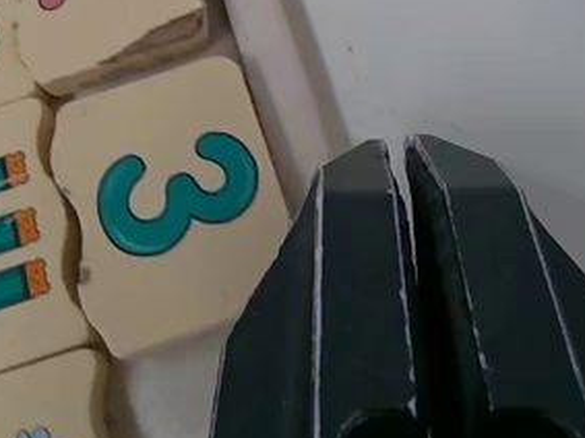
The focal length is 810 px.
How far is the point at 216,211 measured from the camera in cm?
10.5

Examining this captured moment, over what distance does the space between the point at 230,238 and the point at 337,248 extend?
3.1 centimetres

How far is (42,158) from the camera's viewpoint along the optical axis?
0.11 metres

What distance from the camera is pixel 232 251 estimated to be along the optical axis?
10.3 cm

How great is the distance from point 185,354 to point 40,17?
0.172ft

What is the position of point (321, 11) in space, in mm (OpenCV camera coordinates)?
(4, -30, 114)

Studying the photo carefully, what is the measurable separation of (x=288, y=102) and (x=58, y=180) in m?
0.03

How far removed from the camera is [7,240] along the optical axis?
107 mm

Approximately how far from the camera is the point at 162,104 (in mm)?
110

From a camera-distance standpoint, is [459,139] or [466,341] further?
[459,139]

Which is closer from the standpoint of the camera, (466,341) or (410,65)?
(466,341)

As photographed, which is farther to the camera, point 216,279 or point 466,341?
point 216,279

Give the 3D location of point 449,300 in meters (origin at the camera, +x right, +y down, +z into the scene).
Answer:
(0.014, 0.007, 0.071)

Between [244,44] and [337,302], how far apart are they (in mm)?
55

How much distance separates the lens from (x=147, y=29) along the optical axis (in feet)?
0.36

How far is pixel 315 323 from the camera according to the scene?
0.221ft

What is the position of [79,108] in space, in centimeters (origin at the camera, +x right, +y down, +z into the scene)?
(-2.9, -1.5, 11.1)

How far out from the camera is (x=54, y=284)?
10.5 centimetres

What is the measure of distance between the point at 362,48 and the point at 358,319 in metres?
0.06

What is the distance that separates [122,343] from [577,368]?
5.7 centimetres

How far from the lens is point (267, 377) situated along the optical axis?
6.6 cm
